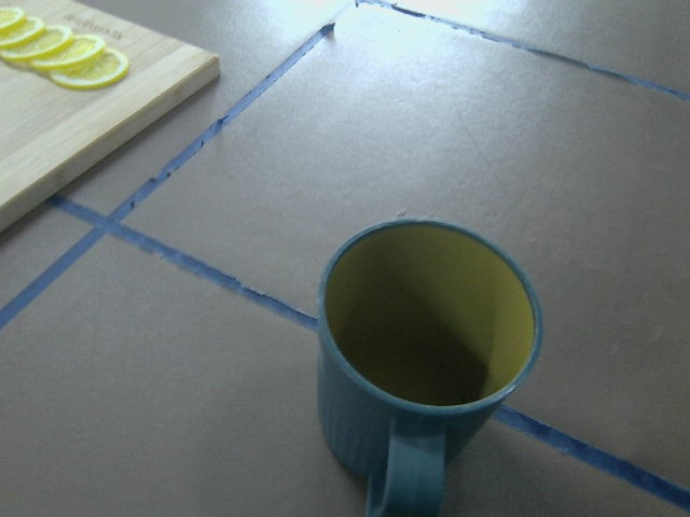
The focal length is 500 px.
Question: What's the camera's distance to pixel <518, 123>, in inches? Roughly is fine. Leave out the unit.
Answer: 17

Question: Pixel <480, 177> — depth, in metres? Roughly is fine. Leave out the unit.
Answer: 0.38

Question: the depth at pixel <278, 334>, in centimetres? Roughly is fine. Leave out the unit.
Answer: 28

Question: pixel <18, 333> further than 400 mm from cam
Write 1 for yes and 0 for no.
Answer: 0

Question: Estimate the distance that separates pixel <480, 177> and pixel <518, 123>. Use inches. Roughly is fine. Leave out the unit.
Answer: 3

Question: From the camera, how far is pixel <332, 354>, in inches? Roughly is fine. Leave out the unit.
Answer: 7

